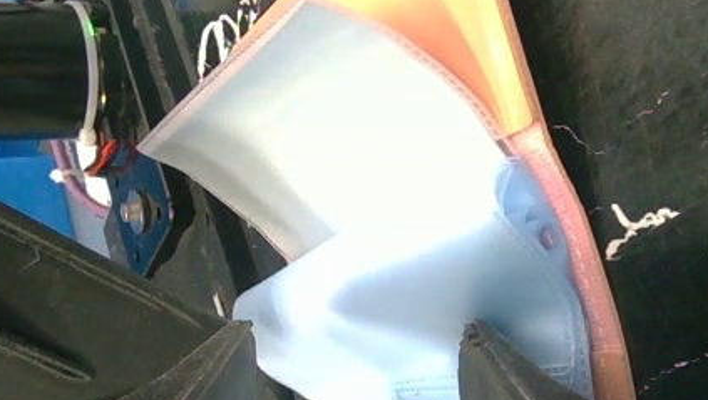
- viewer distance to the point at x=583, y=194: 13.2 centimeters.
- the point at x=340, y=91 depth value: 14.6 centimeters.
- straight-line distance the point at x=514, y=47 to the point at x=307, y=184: 5.8 centimeters.
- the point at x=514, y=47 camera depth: 13.3 centimeters.
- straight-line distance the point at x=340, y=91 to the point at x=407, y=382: 6.9 centimeters.
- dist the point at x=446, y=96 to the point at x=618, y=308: 4.9 centimeters.
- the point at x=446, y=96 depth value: 13.5 centimeters.
